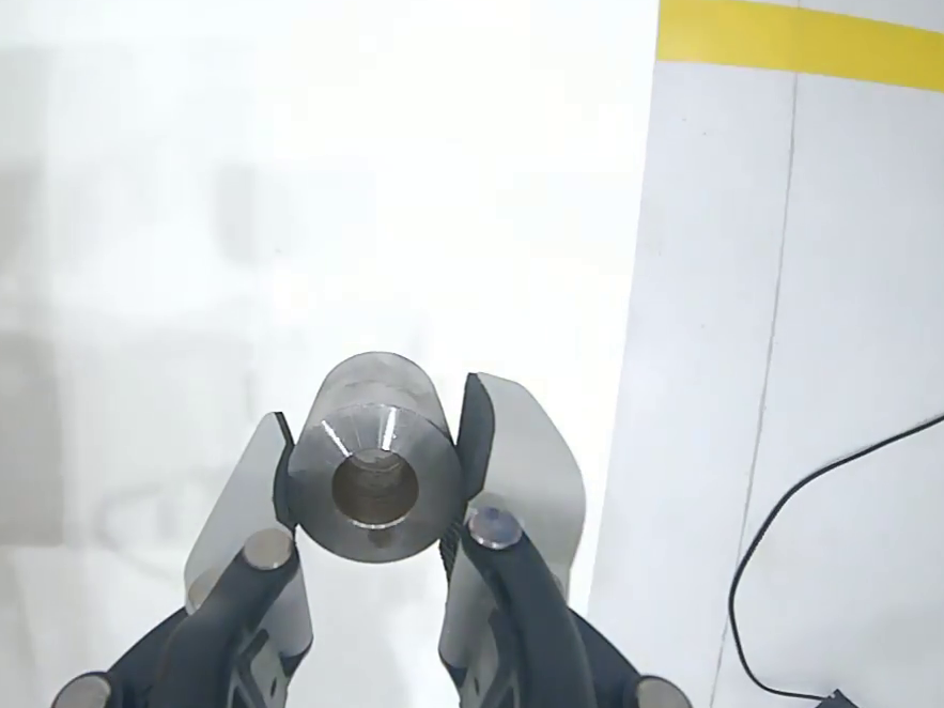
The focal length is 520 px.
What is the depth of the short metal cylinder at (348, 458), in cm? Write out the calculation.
Actual size ≈ 3.3 cm
Edges: (289, 461), (456, 453)
Size in pixels = √((456 - 289)² + (461 - 453)²) = 167 px
Distance = focal length × actual size / size in pixels = 520 × 3.3 / 167 = 10.3 cm
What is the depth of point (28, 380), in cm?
24.4
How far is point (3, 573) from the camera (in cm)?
26.3
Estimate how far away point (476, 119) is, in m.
0.224
